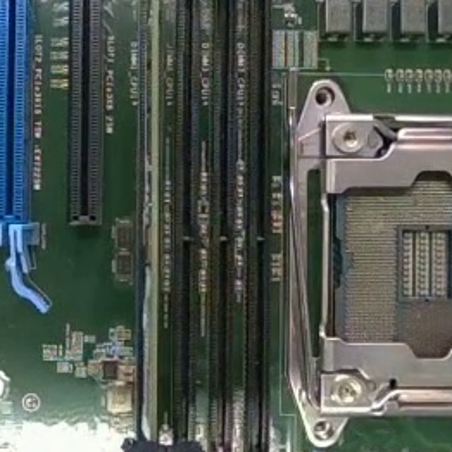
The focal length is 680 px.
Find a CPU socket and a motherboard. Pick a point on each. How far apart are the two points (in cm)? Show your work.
CPU socket: at (430, 271), depth ≈ 19.0 cm
Motherboard: at (76, 125), depth ≈ 19.1 cm
Offset across the image ≈ 10.7 cm
Depth offset = 19.1 − 19.0 = 0.1 cm
Distance = √(offset across the image² + depth offset²) = √(10.7² + 0.1²) = 10.7 cm
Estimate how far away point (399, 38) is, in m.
0.192
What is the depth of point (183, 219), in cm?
19.1
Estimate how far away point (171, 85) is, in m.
0.194
